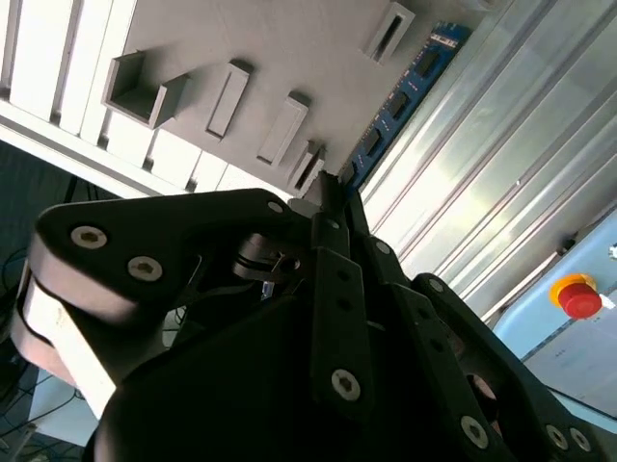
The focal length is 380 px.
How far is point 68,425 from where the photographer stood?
172.8 centimetres

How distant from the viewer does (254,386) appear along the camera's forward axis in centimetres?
6.6

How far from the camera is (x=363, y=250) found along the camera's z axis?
13.2cm

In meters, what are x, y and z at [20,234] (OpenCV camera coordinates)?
(-1.058, 0.024, 1.394)

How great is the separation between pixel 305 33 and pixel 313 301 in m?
0.230

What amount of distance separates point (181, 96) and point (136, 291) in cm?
25.1

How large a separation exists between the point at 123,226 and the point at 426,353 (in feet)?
0.232

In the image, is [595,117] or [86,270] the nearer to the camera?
[86,270]

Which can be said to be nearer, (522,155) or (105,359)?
(105,359)

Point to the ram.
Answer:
(400,96)

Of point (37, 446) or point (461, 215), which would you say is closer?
point (461, 215)

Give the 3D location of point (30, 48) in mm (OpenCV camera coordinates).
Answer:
(-206, -134, 281)

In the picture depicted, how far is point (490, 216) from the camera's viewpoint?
329 mm

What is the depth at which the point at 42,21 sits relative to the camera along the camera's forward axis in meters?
0.271

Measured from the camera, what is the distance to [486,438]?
0.224 ft

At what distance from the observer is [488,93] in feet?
0.911

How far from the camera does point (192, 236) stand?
0.091 m

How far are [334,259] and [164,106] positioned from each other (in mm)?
210
